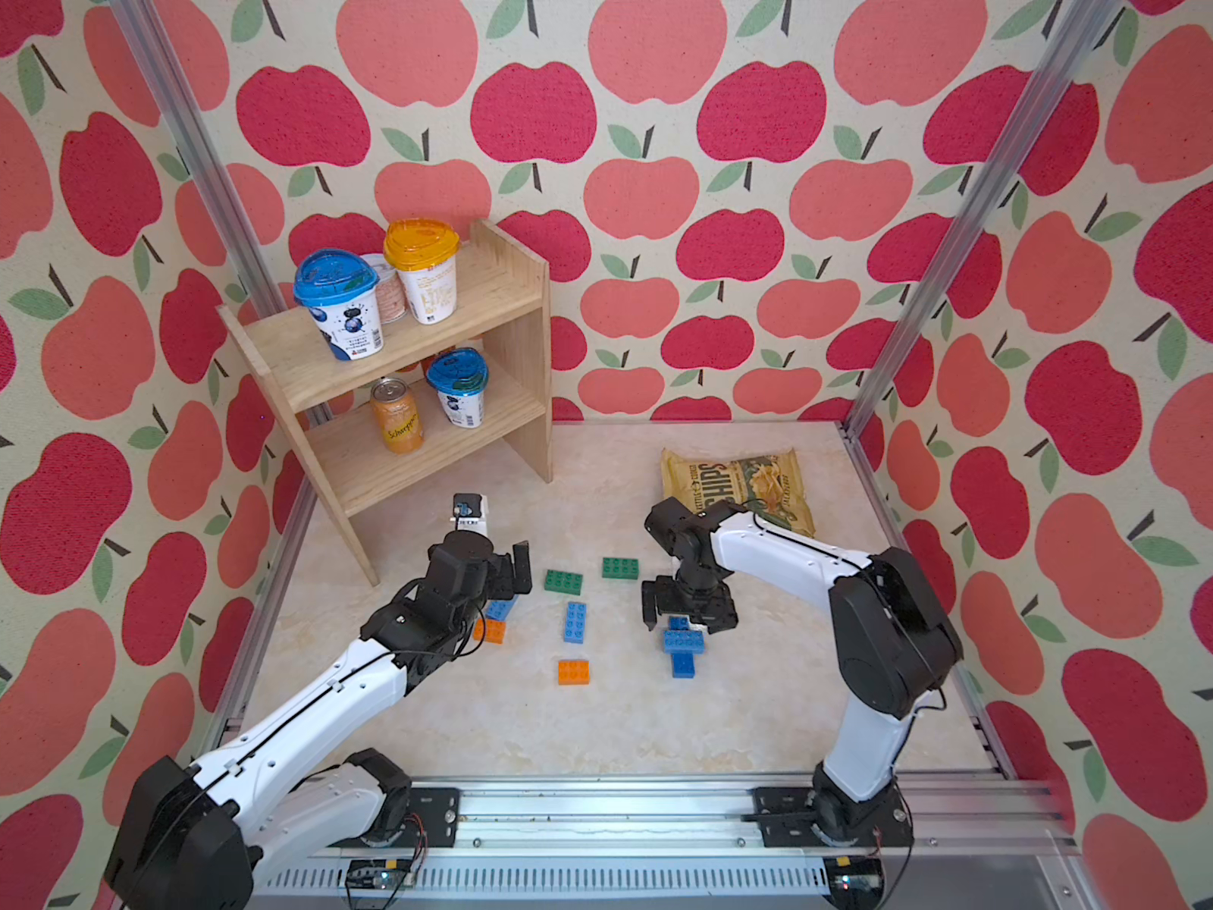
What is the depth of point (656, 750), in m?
0.81
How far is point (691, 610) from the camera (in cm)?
80.9
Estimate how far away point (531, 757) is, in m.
0.81
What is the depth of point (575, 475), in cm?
115.4
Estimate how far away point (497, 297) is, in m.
0.81
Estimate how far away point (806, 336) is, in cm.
111.7
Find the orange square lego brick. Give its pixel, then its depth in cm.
(570, 672), 87.1 cm
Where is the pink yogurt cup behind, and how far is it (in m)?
(396, 310), 0.760 m
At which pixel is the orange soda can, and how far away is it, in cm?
(396, 411), 81.8 cm
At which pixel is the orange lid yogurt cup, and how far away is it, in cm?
(431, 295), 72.2 cm
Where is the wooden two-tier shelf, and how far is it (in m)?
(504, 320), 0.792 m
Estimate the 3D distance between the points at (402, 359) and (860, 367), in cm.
94.2
